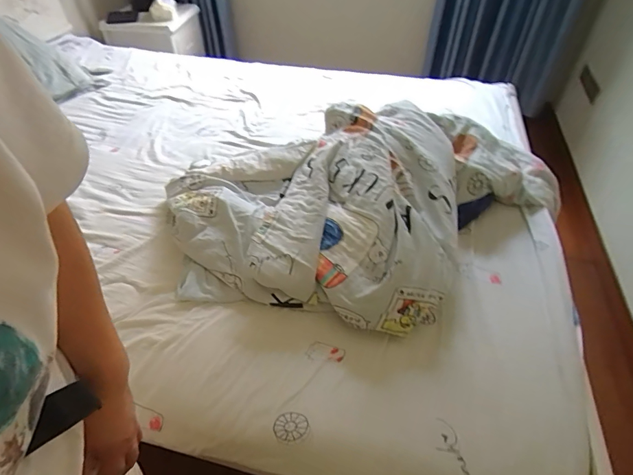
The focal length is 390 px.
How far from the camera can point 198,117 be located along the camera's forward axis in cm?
145.6

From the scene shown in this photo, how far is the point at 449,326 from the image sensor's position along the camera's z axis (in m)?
0.769

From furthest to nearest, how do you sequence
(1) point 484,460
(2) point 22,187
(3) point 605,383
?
(3) point 605,383 > (1) point 484,460 > (2) point 22,187

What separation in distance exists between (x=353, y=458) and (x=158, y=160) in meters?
1.036

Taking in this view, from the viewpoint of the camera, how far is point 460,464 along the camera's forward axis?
2.034 feet

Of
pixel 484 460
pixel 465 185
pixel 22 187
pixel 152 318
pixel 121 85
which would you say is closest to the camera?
pixel 22 187

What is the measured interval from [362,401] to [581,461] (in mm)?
346

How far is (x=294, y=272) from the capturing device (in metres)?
0.797

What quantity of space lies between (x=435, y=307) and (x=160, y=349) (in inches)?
21.33

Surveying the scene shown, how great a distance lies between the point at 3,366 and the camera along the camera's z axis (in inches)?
8.19

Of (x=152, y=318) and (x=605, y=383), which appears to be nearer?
(x=152, y=318)

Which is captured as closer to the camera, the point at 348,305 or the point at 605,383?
the point at 348,305

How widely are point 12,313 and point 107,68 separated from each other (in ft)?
6.142

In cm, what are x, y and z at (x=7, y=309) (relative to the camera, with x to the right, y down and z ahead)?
(-16.8, 3.9, 21.3)

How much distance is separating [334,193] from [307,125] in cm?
56.8

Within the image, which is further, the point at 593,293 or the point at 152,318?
the point at 593,293

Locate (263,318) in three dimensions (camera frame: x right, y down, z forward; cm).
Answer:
(-11.1, 16.9, 82.2)

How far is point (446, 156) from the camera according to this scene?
3.264 feet

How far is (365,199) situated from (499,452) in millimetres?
524

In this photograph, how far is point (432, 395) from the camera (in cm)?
69.3

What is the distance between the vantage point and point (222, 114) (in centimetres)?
146.5

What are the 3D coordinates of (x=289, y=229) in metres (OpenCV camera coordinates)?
(-0.059, -0.017, 0.862)

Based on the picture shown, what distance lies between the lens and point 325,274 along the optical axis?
0.797m
